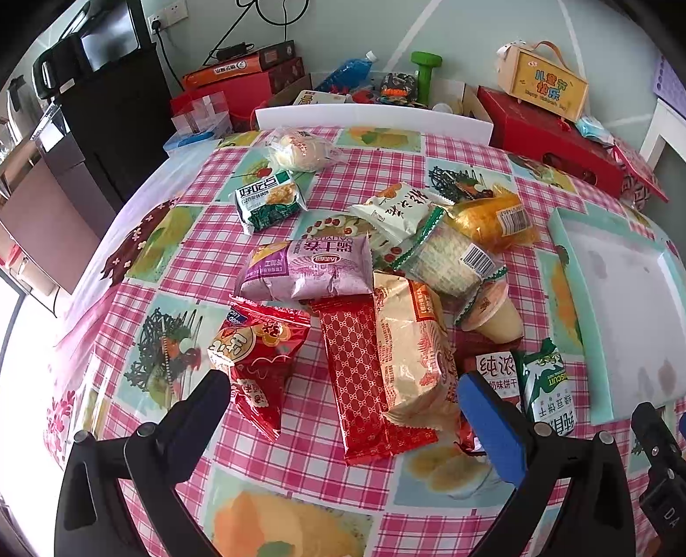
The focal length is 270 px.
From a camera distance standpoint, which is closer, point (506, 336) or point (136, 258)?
point (506, 336)

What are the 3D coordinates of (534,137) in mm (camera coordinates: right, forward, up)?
(346, 348, 265)

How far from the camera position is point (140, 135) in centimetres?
44.9

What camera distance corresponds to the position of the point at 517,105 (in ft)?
1.324

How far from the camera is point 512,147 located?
0.372m

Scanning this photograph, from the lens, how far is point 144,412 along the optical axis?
15.8 cm

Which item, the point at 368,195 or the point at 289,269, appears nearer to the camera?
the point at 289,269

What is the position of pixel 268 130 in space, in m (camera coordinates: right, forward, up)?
(-0.120, 0.377, 0.242)

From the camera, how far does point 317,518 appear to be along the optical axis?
11.9cm

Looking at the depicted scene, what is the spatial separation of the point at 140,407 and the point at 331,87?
659 millimetres

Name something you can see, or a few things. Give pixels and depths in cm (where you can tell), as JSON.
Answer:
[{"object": "clear-wrapped bun", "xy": [300, 149]}, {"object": "bench", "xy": [300, 467], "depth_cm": 14.0}, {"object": "gold roll packet", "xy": [486, 221], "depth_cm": 19.7}, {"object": "red crinkled packet", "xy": [257, 358], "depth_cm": 13.4}, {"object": "red-and-white milk biscuit pack", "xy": [497, 371], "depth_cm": 14.6}, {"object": "long red patterned wrapper", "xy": [366, 380], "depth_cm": 16.3}]

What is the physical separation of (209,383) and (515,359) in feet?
0.597

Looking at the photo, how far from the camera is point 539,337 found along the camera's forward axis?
17.7cm

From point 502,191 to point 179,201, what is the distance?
383 mm

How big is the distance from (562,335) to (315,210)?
268 millimetres

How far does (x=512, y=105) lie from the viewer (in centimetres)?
39.5

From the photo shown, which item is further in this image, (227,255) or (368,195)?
(368,195)

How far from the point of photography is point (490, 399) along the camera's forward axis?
0.077 m
